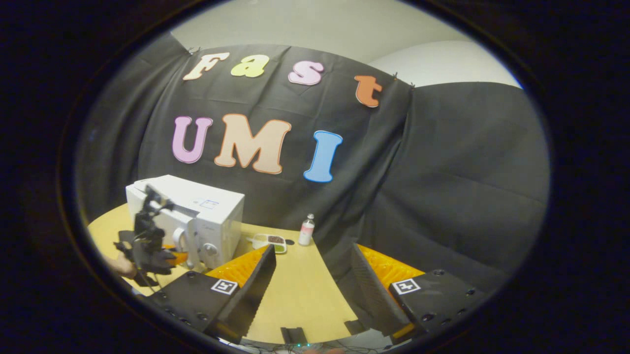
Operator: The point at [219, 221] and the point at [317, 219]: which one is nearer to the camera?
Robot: point at [219, 221]
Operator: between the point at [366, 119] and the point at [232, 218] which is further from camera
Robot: point at [366, 119]
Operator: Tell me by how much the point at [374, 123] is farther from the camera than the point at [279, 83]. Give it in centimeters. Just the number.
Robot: 12.2
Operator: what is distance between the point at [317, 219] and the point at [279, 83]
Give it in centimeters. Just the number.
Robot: 95.3
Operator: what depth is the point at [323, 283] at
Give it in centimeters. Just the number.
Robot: 48.9
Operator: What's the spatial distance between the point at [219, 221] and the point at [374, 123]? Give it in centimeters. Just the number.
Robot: 96.1
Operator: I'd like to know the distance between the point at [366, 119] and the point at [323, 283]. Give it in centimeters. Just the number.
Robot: 99.4
